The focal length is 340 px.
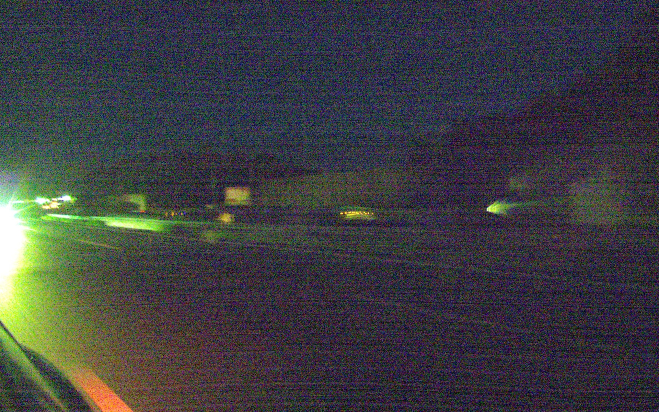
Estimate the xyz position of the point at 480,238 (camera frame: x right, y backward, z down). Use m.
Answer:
(4.58, -10.06, 0.97)

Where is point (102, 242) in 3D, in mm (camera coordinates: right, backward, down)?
(-11229, -17326, 1873)

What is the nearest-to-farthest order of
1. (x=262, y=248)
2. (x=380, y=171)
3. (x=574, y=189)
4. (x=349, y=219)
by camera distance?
(x=262, y=248), (x=349, y=219), (x=574, y=189), (x=380, y=171)

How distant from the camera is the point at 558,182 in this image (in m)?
28.1

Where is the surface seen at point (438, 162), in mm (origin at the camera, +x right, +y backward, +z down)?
(12089, -36428, -4369)

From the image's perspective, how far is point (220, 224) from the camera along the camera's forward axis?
60.8 feet

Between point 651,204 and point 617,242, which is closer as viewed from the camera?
point 617,242

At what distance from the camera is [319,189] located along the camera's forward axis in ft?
159

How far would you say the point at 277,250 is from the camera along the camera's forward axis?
1307 centimetres

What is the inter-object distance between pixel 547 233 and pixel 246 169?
5879 cm

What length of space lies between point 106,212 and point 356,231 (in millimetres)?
29677

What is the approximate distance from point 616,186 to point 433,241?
23966 mm

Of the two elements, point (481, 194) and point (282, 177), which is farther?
point (282, 177)

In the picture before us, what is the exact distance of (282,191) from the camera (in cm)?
5396

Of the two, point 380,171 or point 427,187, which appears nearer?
point 427,187

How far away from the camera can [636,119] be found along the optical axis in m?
25.5

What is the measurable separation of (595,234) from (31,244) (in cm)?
2281

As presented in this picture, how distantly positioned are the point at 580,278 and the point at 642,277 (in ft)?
4.91

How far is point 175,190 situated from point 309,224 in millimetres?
72294

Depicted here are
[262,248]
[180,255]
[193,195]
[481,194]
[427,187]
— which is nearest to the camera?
[180,255]

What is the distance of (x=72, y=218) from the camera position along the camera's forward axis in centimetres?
4479

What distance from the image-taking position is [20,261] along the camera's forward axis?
1068cm

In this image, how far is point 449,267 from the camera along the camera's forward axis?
345 inches
